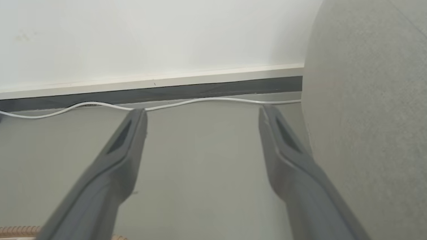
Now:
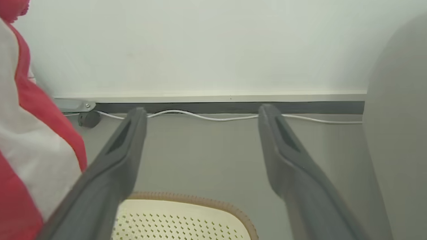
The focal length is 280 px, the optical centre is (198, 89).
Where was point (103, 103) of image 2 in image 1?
[0, 100]
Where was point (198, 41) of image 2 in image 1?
[101, 14]
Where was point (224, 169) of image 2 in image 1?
[145, 171]
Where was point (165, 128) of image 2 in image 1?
[80, 124]
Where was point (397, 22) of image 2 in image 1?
out of view
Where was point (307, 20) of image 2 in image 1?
out of view
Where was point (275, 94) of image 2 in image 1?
[205, 75]
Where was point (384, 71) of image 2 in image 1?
[321, 36]
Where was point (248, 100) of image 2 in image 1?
[175, 84]
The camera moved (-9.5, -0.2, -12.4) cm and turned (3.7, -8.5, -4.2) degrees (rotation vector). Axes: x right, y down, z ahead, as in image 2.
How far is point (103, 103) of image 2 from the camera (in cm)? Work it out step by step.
Match in image 1: (0, 100)
Lens distortion: small
Corrected for the turn = (0, 100) rotated by (-3.7, 8.5, 4.2) degrees = (55, 105)
Parallax in x = 55 - 103 = -48 px
Pixels from centre = 55 - 198 = -143 px
Depth = (focal length * move right - pixels from centre * move ahead) / parallax = (280 * (-9.5) - (-143) * (-12.4)) / (-48) = (-2660 - 1773.2) / (-48) = -4433.2 / (-48) = 92.4 cm
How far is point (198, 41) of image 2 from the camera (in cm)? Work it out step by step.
Match in image 1: (101, 14)
Lens distortion: small
Corrected for the turn = (101, 14) rotated by (-3.7, 8.5, 4.2) degrees = (151, 30)
Parallax in x = 151 - 198 = -47 px
Pixels from centre = 151 - 198 = -47 px
Depth = (focal length * move right - pixels from centre * move ahead) / parallax = (280 * (-9.5) - (-47) * (-12.4)) / (-47) = (-2660 - 582.8) / (-47) = -3242.8 / (-47) = 69.0 cm
